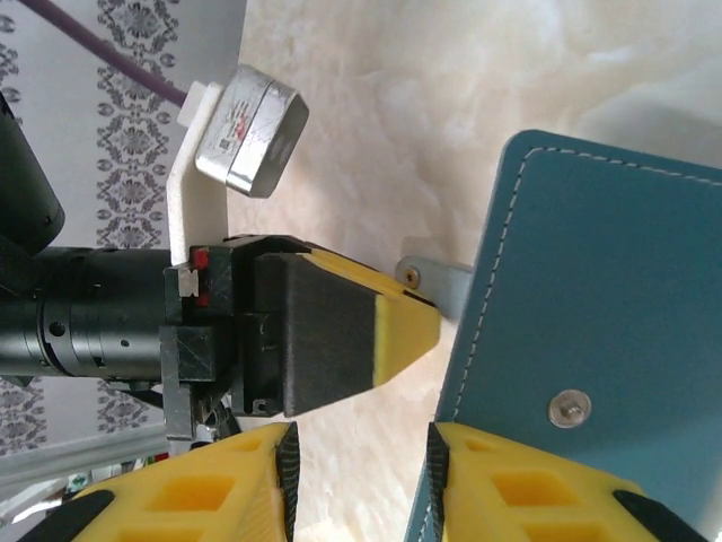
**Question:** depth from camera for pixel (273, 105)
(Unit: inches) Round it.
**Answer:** 6

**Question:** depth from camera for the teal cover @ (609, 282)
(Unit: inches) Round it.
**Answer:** 3

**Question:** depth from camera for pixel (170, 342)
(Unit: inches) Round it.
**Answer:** 6

